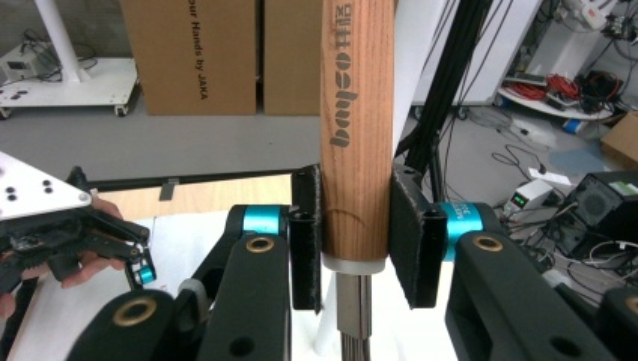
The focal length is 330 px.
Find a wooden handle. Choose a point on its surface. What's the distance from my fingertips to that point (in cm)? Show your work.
Where the fingertips would meet: pixel (344, 199), depth ≈ 11.2 cm
Wooden handle: pixel (357, 35), depth ≈ 9.0 cm
Ahead = object depth − fingertip depth = 9.0 − 11.2 = -2.2 cm
Right of the fingertips ≈ 0.2 cm
Down from the fingertips ≈ -4.6 cm
Total distance = √(ahead² + right² + down²) = √((-2.2)² + 0.2² + (-4.6)²) = 5.1 cm
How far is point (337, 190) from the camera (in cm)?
9.4
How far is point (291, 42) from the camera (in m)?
1.840
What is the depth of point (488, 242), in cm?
7.0
